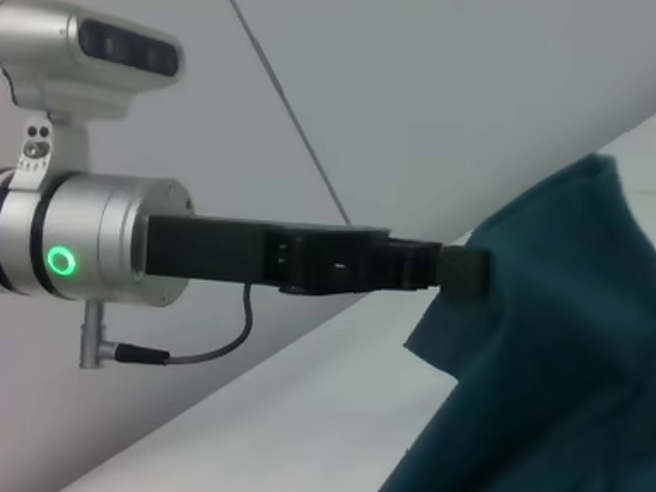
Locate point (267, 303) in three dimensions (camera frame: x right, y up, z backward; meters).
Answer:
(-0.052, -0.049, -0.905)

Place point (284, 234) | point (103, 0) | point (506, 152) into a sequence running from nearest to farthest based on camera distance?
1. point (284, 234)
2. point (103, 0)
3. point (506, 152)

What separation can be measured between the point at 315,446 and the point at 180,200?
0.777 feet

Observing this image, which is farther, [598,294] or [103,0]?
[103,0]

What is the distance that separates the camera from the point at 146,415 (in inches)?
34.35

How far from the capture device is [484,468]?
48.9 cm

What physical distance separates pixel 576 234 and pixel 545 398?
0.079 m

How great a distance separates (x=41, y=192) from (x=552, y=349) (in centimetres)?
24.0

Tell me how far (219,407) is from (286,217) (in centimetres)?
17.3

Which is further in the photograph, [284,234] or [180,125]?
[180,125]

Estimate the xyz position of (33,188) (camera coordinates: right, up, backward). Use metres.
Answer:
(-0.126, 0.025, -0.462)

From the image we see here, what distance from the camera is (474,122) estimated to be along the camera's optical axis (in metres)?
0.921

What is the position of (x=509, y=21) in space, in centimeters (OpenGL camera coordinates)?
(16.2, 20.1, -91.1)

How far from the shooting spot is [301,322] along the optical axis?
0.912m

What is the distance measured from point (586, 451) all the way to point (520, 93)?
1.698 ft

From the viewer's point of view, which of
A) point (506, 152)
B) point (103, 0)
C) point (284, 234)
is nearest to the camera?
point (284, 234)

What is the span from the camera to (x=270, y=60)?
86.2 centimetres

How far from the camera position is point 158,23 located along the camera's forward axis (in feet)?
2.718

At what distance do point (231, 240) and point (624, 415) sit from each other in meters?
0.200

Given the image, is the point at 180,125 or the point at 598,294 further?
the point at 180,125

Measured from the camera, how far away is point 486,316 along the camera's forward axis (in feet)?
1.587

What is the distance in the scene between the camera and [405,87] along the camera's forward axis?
897mm

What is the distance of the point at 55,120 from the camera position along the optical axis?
0.472 meters
